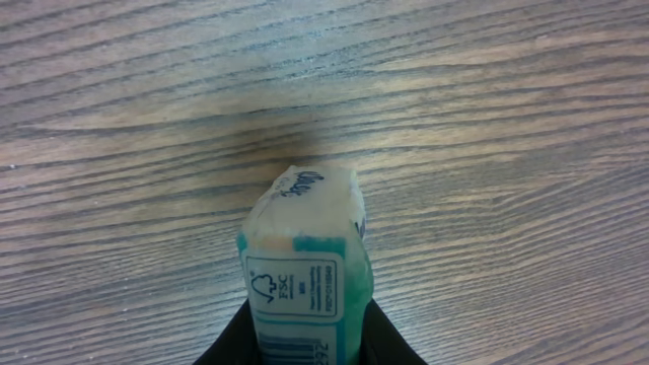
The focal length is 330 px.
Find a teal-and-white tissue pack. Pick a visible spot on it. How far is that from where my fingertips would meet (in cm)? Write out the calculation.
Where the fingertips would meet: pixel (320, 301), depth ≈ 9.5 cm
Teal-and-white tissue pack: pixel (305, 262), depth ≈ 6.1 cm
Forward = object depth - fingertip depth = 6.1 - 9.5 = -3.4 cm
Right of the fingertips ≈ -0.3 cm
Down from the fingertips ≈ -2.0 cm
Straight-line distance = sqrt(forward^2 + right^2 + down^2) = sqrt((-3.4)^2 + (-0.3)^2 + (-2.0)^2) = 4.0 cm
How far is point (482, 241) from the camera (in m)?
0.169
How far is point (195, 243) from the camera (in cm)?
14.8
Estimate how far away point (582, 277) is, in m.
0.182
